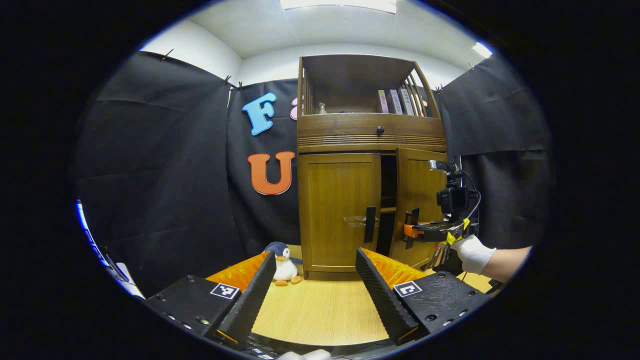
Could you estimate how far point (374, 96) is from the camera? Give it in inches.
Around 31.2 in.
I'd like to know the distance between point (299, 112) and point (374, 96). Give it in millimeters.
I'd say 590 mm.
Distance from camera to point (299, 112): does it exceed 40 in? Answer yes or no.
no
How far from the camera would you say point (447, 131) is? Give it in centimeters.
Its depth is about 88.8 cm.
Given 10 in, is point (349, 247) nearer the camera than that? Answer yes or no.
no
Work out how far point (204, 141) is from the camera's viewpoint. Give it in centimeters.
73.3 cm.
